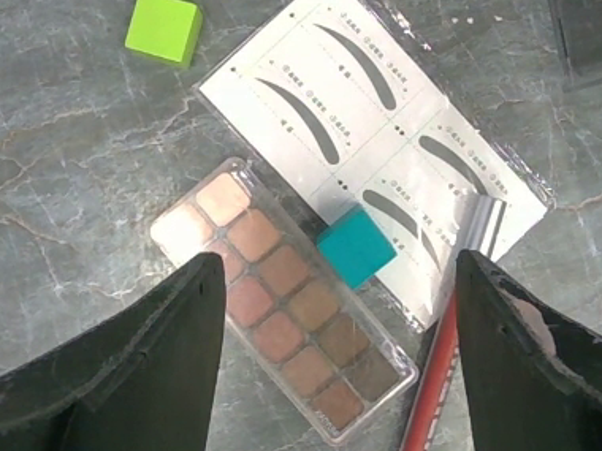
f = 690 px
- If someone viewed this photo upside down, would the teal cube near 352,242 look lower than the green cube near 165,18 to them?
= no
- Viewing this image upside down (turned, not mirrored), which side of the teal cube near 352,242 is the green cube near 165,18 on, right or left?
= right
